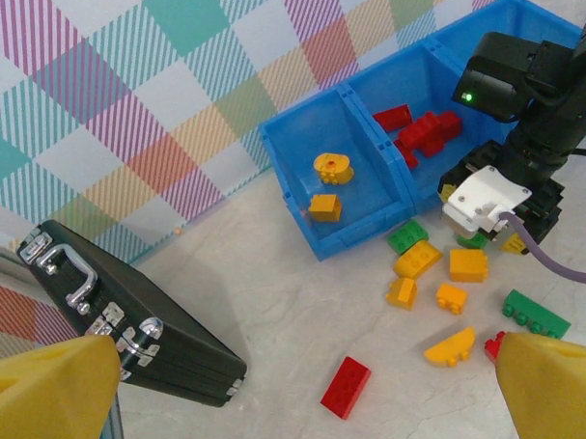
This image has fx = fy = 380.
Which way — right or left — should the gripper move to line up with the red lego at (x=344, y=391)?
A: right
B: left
A
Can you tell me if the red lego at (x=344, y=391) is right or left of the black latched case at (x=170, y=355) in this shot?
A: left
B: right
B
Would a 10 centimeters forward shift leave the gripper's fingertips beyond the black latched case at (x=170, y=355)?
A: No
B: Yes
A
